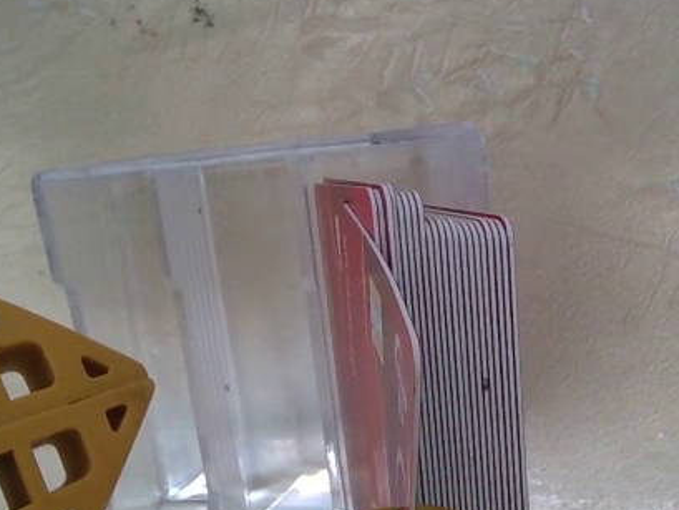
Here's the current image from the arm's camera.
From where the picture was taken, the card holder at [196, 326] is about 0.19 meters away.
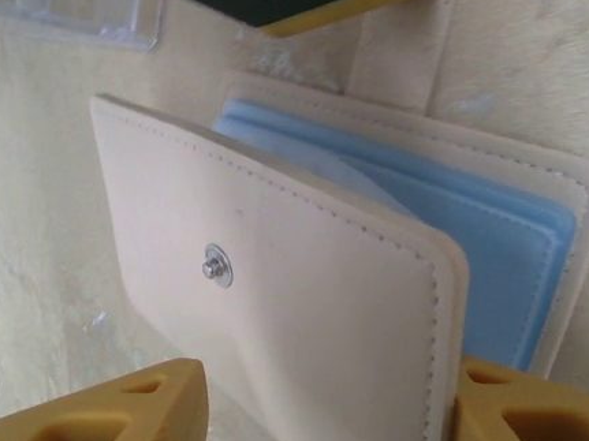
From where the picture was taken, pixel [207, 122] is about 0.16 meters away.
